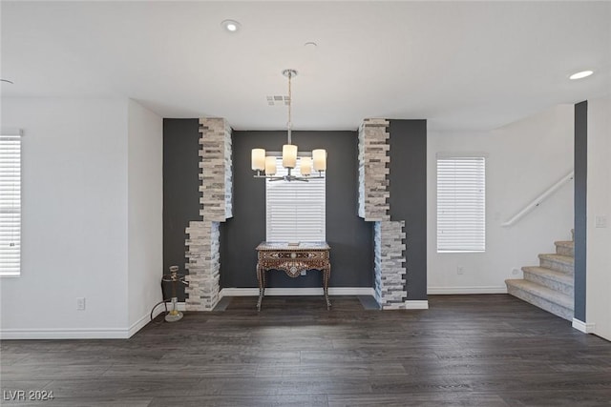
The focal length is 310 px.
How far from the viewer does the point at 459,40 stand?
7.02 ft

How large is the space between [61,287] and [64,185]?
3.53 feet

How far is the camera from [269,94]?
10.5 ft

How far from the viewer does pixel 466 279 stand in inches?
192

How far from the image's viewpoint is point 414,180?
420 cm

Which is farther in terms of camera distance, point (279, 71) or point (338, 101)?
point (338, 101)

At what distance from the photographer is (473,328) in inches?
139

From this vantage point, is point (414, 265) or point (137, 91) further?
point (414, 265)

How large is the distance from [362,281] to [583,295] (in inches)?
102

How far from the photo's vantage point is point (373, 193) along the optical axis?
4.18 m

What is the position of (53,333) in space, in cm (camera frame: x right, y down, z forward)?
(-265, 137, 329)

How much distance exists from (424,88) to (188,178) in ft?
10.1

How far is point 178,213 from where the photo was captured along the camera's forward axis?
13.8 feet

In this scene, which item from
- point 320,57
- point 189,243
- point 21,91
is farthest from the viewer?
point 189,243

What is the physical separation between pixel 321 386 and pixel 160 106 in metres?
3.36

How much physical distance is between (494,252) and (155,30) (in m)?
5.22

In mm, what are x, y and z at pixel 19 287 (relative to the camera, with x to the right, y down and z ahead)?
(-2986, 877, 3262)

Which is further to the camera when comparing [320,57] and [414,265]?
[414,265]

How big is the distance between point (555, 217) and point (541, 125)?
146 cm

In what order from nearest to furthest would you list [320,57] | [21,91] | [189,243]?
[320,57], [21,91], [189,243]

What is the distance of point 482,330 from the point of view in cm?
347

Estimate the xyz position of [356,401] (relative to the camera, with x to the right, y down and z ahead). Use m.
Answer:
(0.36, 1.41, 2.22)

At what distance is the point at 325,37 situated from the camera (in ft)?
6.91
